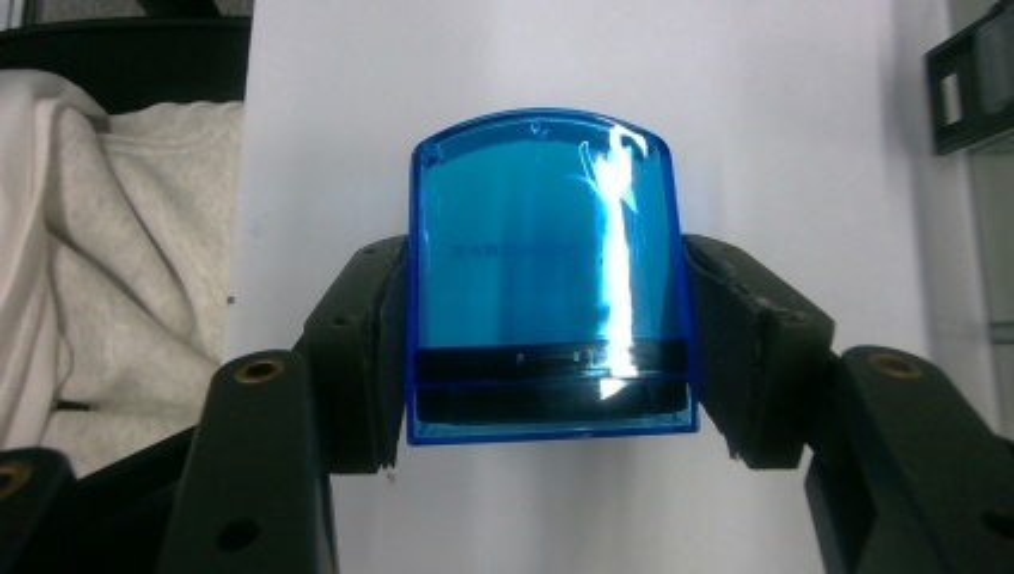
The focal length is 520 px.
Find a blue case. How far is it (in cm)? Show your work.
Location: (551, 357)
Edges: (538, 110), (553, 437)
Span in pixels = √((553 − 538)² + (437 − 110)²) = 327 px
True span ≈ 5.6 cm
Distance = focal length × true span / span in pixels = 520 × 5.6 / 327 = 8.9 cm
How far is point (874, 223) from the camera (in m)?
0.13
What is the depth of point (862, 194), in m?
0.14
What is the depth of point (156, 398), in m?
0.22
